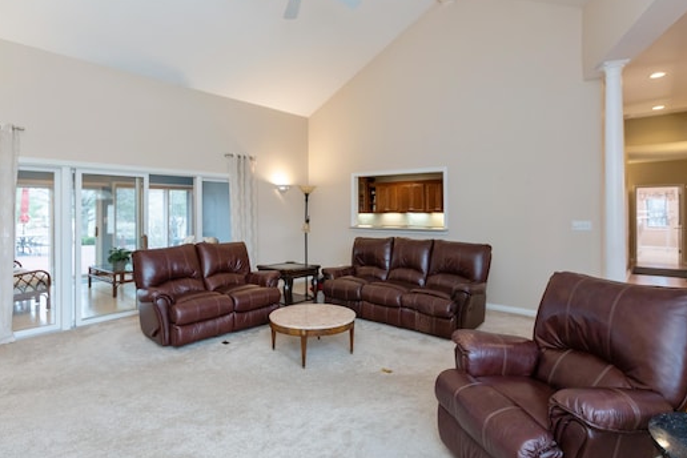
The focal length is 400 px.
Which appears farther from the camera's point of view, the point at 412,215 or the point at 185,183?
the point at 412,215

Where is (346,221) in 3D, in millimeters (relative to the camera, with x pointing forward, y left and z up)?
(7308, -54, 138)

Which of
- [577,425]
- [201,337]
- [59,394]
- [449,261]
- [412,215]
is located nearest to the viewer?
[577,425]

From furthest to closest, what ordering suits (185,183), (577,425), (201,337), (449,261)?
(185,183), (449,261), (201,337), (577,425)

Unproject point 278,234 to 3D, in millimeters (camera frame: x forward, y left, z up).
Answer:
(7293, 1190, -106)

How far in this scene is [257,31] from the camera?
5.30 m

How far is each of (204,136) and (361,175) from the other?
2.71 m

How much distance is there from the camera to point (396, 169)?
6.65 m

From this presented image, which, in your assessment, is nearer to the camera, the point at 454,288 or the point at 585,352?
the point at 585,352

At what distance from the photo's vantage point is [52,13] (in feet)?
13.3

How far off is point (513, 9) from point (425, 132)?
1.97 meters

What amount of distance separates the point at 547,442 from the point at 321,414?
1.56 meters

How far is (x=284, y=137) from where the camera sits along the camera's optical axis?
735 centimetres

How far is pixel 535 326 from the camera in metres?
2.59

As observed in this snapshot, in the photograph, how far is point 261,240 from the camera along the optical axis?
22.8 ft

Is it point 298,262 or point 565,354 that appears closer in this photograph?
point 565,354

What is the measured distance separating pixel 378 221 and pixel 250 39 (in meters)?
3.92

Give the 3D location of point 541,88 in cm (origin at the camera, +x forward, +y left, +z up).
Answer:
(527, -258, 184)

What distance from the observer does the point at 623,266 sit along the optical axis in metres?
4.36

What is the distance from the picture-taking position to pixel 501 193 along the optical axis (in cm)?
565

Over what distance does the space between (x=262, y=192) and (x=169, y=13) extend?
314 centimetres

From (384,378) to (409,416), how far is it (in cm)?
65

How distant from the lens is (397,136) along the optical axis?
21.7 feet
